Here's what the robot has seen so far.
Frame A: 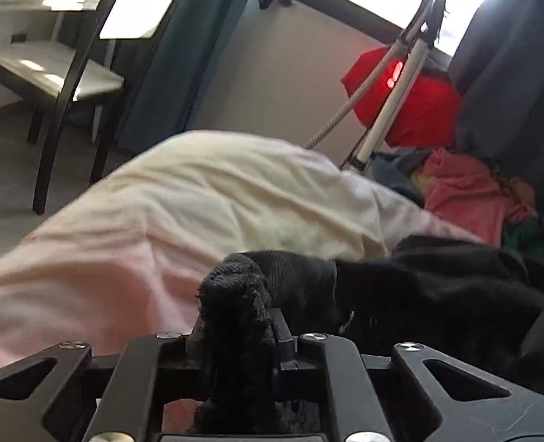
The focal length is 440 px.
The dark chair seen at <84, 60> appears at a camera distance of 3 feet.
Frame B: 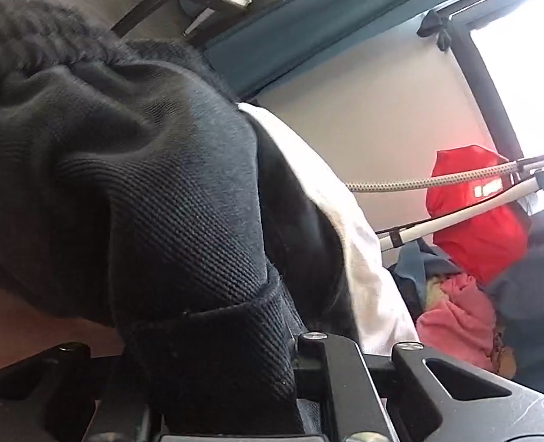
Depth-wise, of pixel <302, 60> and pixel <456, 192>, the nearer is pixel <456, 192>.
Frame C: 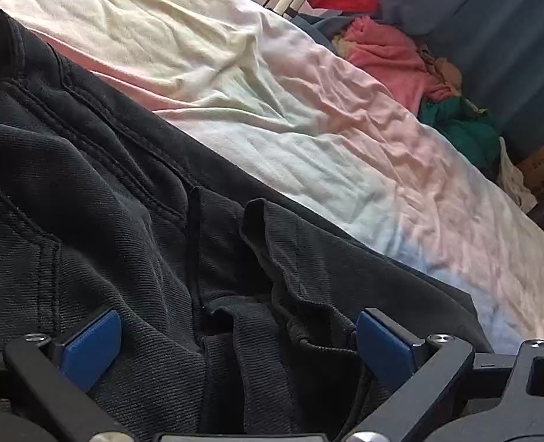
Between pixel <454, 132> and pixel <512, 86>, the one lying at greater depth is pixel <512, 86>.
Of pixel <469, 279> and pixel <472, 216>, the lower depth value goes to pixel <469, 279>.
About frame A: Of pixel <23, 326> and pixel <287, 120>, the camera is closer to pixel <23, 326>.
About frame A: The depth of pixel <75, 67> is 4 feet.
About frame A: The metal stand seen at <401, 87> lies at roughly 4 feet from the camera.
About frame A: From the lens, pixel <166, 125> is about 6 feet away.
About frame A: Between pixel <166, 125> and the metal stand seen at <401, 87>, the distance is 3 feet.
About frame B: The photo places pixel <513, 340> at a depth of 5 feet.
